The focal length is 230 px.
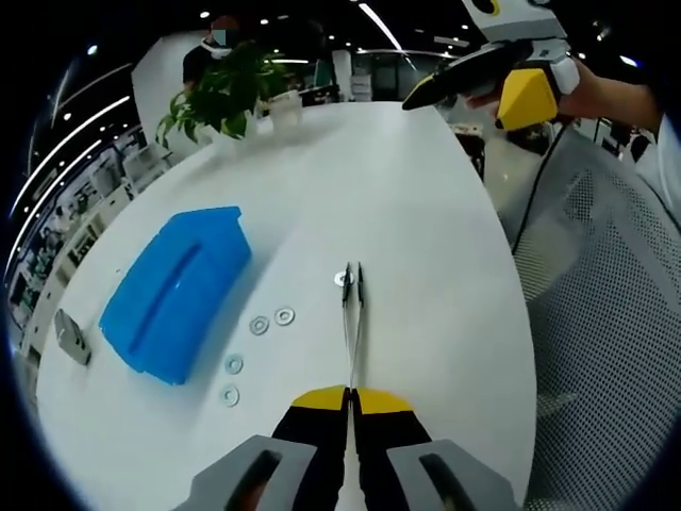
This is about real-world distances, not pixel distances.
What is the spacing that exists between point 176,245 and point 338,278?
208 millimetres

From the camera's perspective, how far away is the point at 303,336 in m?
0.156

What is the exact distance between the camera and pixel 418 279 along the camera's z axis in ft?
0.597

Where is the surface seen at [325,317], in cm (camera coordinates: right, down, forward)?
(-2.1, 3.0, 16.6)

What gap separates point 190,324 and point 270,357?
0.072 m

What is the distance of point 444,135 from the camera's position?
49.3cm

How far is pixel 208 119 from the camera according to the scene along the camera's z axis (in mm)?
366

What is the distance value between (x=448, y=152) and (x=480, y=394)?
0.451 metres

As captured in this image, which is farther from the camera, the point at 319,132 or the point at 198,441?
the point at 319,132

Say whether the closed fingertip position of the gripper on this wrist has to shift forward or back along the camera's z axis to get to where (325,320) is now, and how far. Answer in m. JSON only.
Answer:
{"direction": "forward", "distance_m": 0.048}

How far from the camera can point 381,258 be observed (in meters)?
0.201

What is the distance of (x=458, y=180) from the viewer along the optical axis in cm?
30.1

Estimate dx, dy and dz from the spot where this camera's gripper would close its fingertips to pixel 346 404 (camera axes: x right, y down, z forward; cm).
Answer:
(-0.6, -0.4, -2.9)

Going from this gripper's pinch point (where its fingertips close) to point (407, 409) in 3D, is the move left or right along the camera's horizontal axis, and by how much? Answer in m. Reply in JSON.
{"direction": "right", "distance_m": 0.018}

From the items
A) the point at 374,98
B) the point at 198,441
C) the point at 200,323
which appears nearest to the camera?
the point at 198,441

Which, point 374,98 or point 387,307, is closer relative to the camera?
point 387,307

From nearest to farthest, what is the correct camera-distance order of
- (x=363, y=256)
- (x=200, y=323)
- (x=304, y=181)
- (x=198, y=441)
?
(x=198, y=441) → (x=200, y=323) → (x=363, y=256) → (x=304, y=181)

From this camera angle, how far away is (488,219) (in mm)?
233

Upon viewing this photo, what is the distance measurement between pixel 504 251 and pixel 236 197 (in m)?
0.385

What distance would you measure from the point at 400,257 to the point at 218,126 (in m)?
0.546

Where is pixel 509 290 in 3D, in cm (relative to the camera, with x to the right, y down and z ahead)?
(13.9, 1.1, 16.6)

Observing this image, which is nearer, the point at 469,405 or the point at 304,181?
the point at 469,405

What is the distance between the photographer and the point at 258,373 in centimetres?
13.9

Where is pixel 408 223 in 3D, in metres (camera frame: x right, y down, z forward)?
(0.059, -0.059, 0.233)

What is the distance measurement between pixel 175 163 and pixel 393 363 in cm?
313.6

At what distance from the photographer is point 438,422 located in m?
0.110

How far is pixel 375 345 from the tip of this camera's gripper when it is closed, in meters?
0.037
